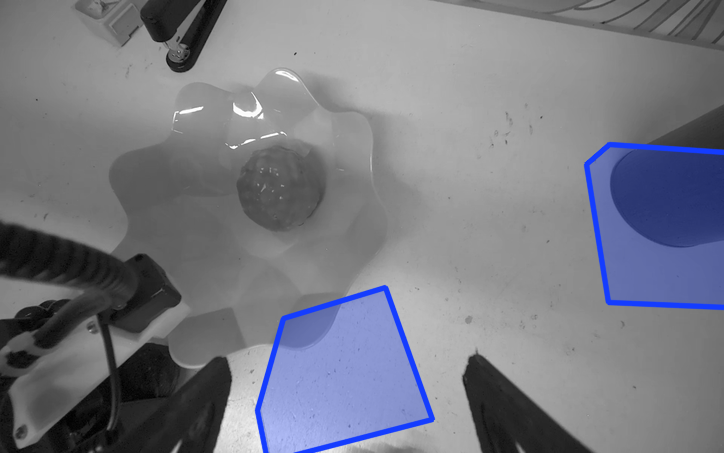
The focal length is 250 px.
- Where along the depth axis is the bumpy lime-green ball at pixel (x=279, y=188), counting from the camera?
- 21.3 centimeters.
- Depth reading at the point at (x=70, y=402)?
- 14.1 centimeters.
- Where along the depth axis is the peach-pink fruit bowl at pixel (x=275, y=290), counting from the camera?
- 24.5 centimeters.
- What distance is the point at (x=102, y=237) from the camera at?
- 28.7 centimeters.
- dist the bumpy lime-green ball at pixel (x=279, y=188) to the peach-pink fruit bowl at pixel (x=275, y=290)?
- 9.4 centimeters.
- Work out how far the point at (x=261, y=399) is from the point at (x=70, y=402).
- 13.9 centimeters.
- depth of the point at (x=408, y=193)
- 28.5 centimeters.
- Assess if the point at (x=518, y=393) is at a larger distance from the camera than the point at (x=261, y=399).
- No.
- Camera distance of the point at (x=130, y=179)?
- 23.8 centimeters.
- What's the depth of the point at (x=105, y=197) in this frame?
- 29.9 centimeters.
